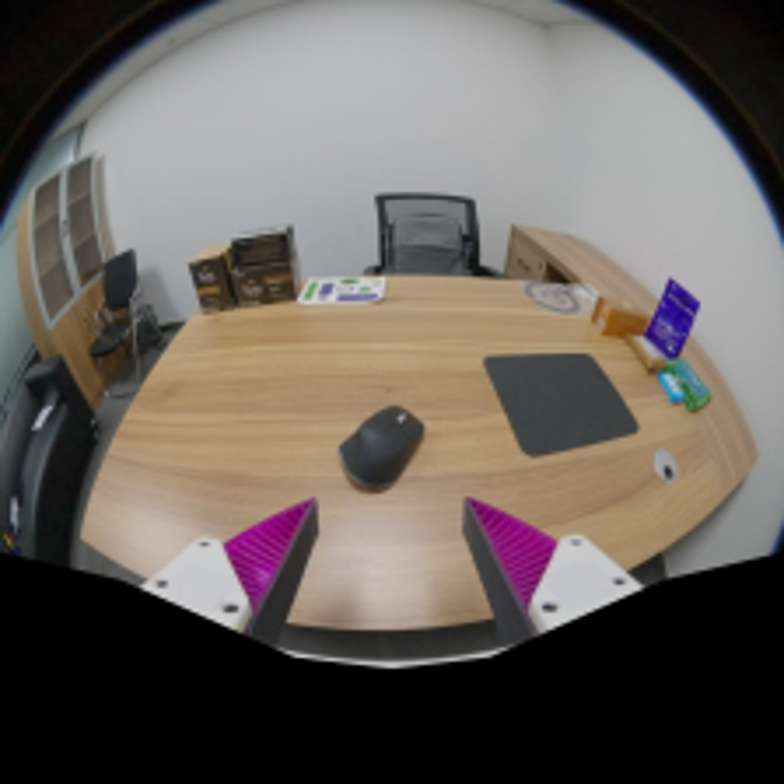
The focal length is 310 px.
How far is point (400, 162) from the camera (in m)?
1.371
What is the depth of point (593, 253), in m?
1.137
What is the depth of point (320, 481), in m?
0.349
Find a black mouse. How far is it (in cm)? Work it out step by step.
Position in the image: (376, 456)
Edges: (361, 426), (403, 468)
Span in pixels = √((403 − 361)² + (468 − 426)²) = 59 px
True span ≈ 6.8 cm
Depth = focal length × true span ÷ span in pixels = 310 × 6.8 ÷ 59 = 35.7 cm
